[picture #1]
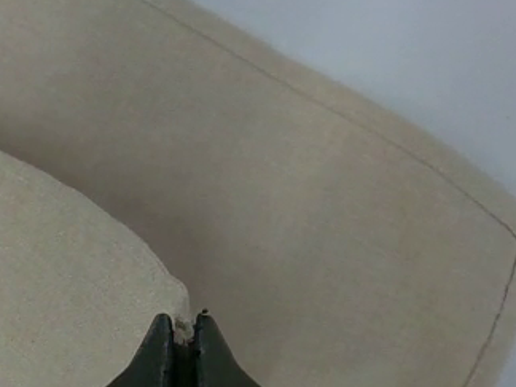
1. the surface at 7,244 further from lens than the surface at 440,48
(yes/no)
No
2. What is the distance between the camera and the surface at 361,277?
25.0 cm
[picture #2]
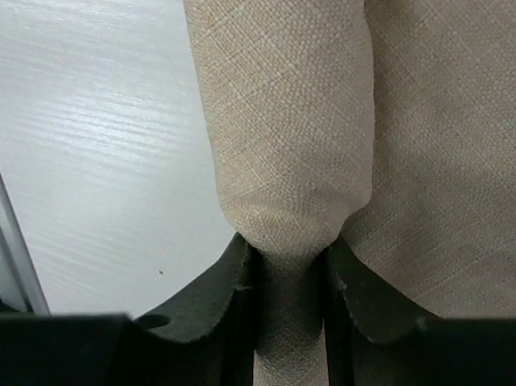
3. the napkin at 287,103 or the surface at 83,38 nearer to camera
The napkin at 287,103
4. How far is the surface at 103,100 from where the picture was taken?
16.5 cm
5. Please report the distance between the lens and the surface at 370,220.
13.6 cm
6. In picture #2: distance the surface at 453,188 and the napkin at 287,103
5.3 cm
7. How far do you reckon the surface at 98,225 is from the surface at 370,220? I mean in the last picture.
12.7 cm
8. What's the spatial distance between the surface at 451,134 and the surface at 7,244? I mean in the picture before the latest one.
18.2 cm
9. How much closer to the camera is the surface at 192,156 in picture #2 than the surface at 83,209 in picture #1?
6.9 cm
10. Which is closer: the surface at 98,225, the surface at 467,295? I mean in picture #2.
The surface at 467,295
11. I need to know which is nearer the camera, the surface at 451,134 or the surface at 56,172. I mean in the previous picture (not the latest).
The surface at 56,172
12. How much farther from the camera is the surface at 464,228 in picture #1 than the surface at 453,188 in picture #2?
14.2 cm
